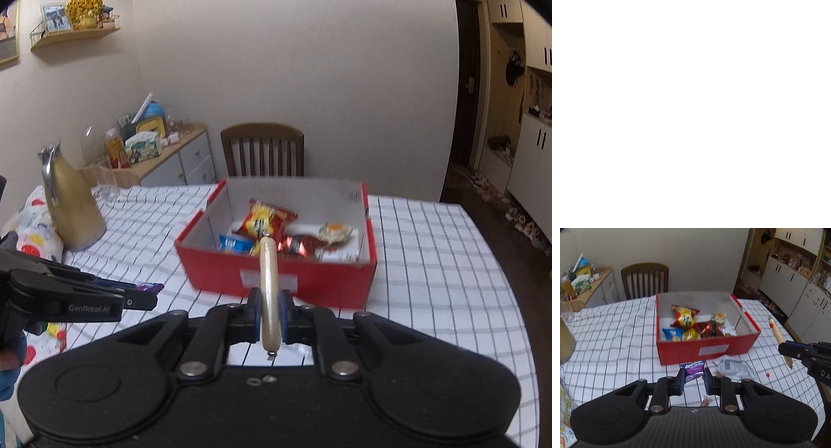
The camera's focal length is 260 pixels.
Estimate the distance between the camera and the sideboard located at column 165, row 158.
About 0.934 meters from the camera.
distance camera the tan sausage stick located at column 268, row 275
I'd say 0.133 meters.
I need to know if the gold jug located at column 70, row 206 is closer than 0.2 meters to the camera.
No.
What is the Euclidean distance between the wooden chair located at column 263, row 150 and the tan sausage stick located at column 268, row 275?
Close to 1.214 meters.
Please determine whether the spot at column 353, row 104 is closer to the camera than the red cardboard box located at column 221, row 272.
No.
